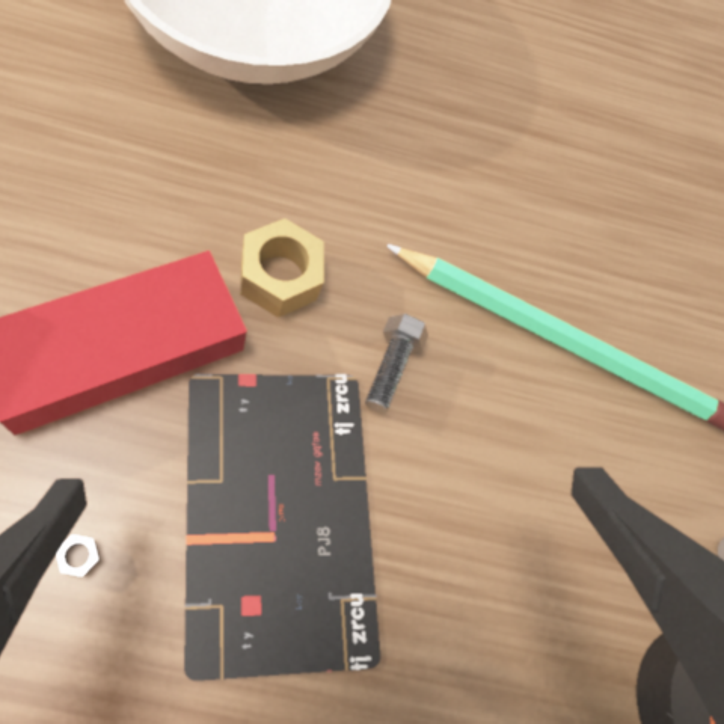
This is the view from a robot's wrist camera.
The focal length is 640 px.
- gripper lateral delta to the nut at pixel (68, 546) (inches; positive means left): +2.7
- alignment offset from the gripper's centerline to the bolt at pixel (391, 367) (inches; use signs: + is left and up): -0.8, +0.1
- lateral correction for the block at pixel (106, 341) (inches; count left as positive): +2.4
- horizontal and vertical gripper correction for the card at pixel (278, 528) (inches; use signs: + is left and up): +0.5, -1.5
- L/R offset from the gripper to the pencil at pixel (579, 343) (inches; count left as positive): -3.4
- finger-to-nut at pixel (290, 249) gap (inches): 3.9
